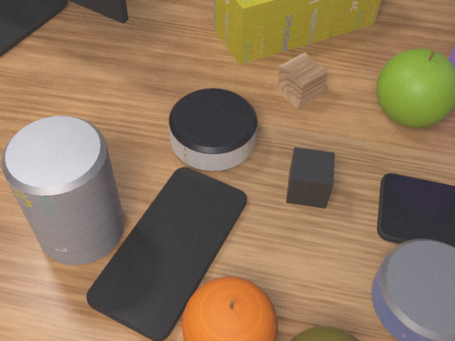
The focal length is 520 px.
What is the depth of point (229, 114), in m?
0.499
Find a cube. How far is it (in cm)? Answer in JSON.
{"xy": [311, 177], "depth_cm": 45.3}
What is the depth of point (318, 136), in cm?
53.2
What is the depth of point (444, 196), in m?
0.481
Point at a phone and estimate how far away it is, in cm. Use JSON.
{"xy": [167, 253], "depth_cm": 43.6}
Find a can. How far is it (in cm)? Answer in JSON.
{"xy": [212, 129], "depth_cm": 48.7}
